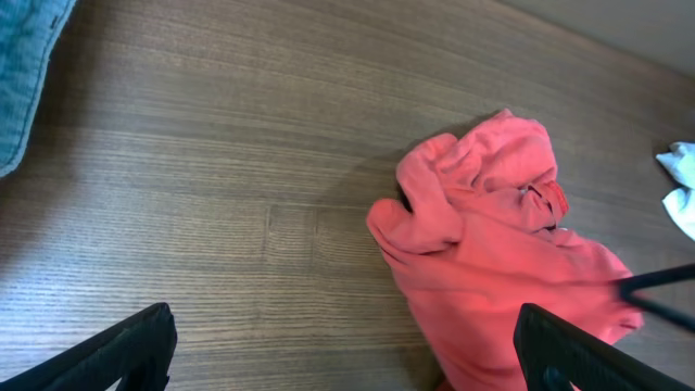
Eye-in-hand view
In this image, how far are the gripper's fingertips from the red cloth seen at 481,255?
Something like 178 millimetres.
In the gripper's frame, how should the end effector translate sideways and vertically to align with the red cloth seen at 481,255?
The gripper should go 94 millimetres to the right and 73 millimetres down.
